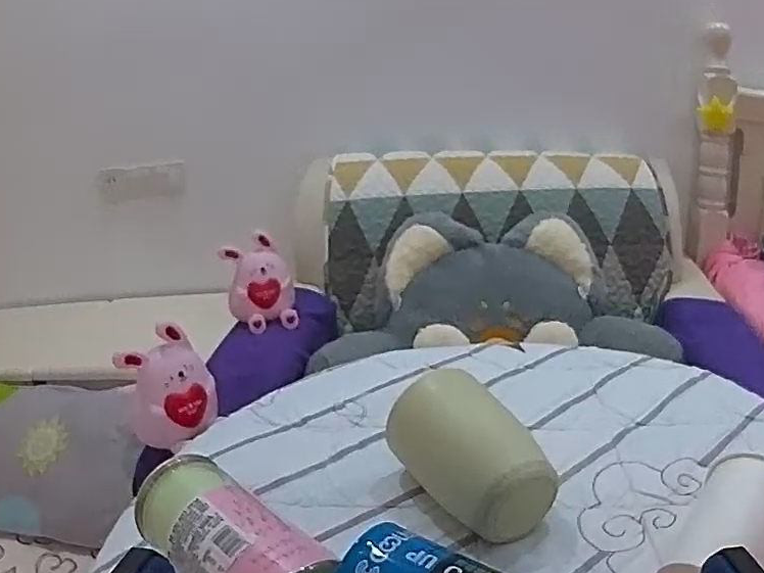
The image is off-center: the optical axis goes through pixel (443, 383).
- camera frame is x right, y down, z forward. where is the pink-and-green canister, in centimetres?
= [-9.6, 9.0, 28.5]
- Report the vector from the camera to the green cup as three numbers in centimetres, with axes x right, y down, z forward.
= [2.3, 4.9, 36.7]
